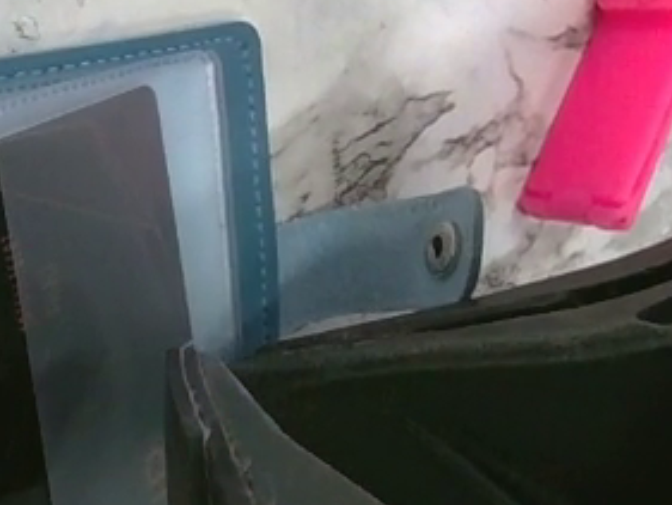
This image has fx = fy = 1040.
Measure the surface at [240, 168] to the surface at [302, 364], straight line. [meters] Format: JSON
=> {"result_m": 0.042}
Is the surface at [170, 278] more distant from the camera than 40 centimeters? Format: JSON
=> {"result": false}
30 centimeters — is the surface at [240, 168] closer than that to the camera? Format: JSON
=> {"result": true}
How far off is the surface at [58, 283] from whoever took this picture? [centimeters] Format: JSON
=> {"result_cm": 15.9}
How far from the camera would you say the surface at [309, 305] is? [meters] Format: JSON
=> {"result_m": 0.212}
